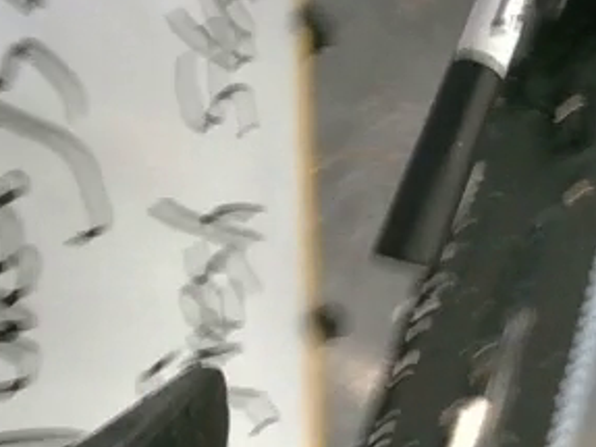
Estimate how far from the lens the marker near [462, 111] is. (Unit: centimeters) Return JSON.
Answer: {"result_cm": 15.7}
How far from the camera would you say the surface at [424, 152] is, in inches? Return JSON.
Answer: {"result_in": 6.1}
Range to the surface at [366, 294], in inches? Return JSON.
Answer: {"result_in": 19.5}
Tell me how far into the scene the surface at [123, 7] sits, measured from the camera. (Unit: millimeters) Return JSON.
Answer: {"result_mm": 338}
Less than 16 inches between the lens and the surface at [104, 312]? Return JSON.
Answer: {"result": true}
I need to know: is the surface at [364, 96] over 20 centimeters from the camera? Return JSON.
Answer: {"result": true}
